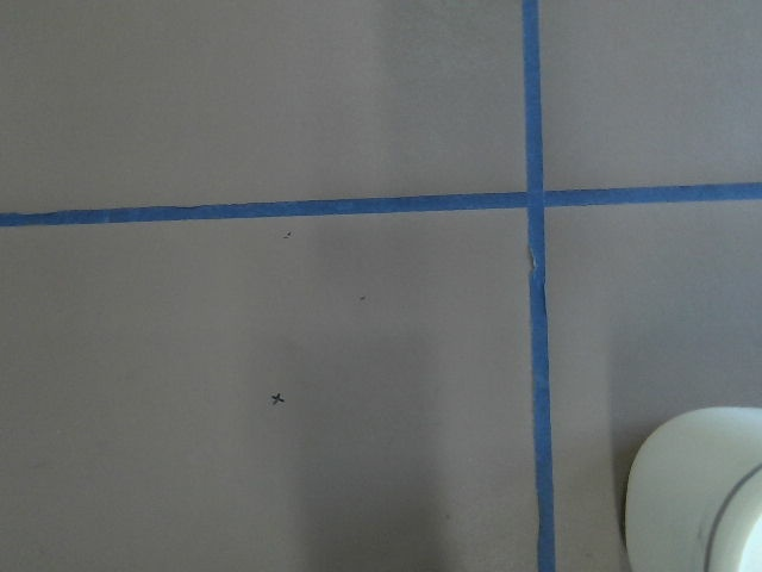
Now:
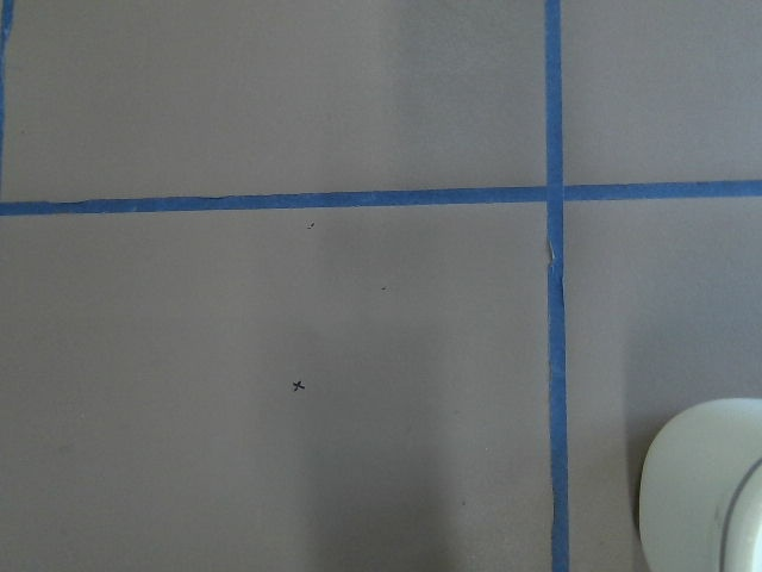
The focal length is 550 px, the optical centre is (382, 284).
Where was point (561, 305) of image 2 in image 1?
[543, 313]
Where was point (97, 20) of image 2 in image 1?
[65, 26]
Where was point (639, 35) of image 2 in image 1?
[619, 36]
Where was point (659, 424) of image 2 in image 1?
[644, 433]
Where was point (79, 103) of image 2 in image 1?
[48, 111]
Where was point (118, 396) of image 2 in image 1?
[93, 412]
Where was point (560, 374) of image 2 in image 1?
[543, 384]
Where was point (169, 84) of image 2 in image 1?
[140, 91]
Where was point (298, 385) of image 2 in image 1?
[277, 398]
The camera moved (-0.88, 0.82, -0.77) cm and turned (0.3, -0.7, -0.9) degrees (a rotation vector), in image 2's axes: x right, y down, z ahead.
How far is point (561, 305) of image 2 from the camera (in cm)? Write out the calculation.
Same point in image 1: (543, 313)
Lens distortion: small
Without the rotation = (543, 313) rotated by (-0.3, 0.7, 0.9) degrees = (550, 319)
Disparity in y = 319 − 305 = 14 px
Pixels from centre = 319 − 284 = 35 px
Depth = (focal length × move down − pixels from centre × move ahead) / disparity = (550 × 0.82 − 35 × (-0.77)) / 14 = (451 − (-26.95)) / 14 = 477.95 / 14 = 34.1 cm
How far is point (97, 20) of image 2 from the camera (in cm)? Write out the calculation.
Same point in image 1: (65, 26)
Lens distortion: small
Without the rotation = (65, 26) rotated by (-0.3, 0.7, 0.9) degrees = (79, 26)
Disparity in x = 79 − 97 = -18 px
Pixels from centre = 79 − 382 = -303 px
Depth = (focal length × move right − pixels from centre × move ahead) / disparity = (550 × (-0.88) − (-303) × (-0.77)) / (-18) = (-484 − 233.31) / (-18) = -717.31 / (-18) = 39.9 cm
